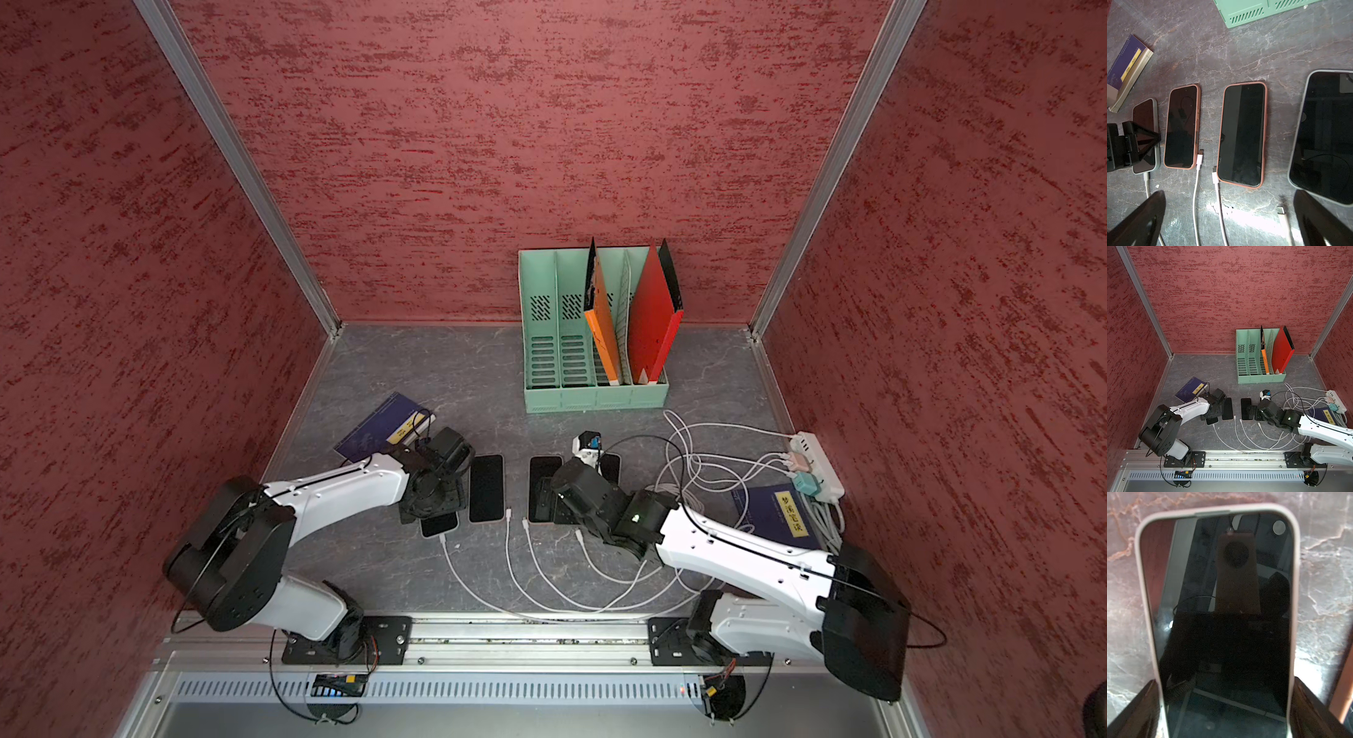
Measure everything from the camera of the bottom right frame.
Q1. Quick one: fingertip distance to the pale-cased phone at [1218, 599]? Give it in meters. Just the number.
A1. 0.049

